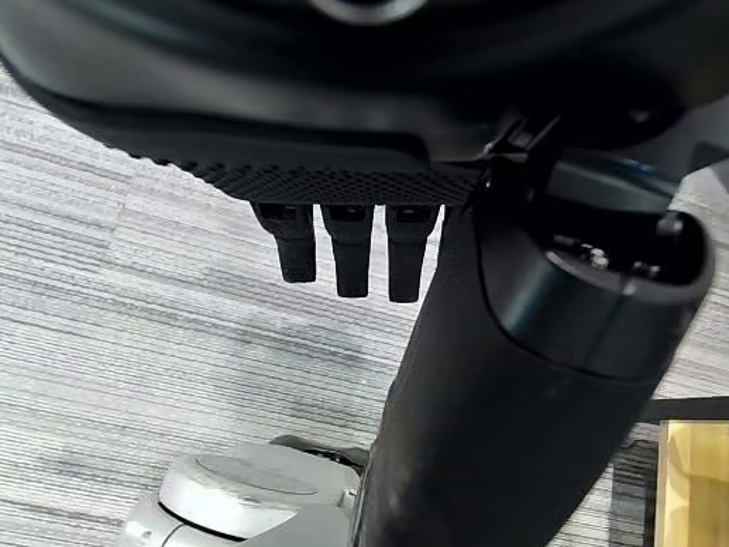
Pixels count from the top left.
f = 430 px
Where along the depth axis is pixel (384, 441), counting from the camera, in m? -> The depth is 0.09 m.
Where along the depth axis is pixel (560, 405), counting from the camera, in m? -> The depth is 0.06 m.
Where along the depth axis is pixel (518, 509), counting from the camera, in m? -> The depth is 0.07 m.
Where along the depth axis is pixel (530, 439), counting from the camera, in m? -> The depth is 0.07 m.
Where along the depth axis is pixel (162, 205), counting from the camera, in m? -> The depth is 0.55 m.
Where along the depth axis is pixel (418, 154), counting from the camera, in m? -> The depth is 0.06 m.
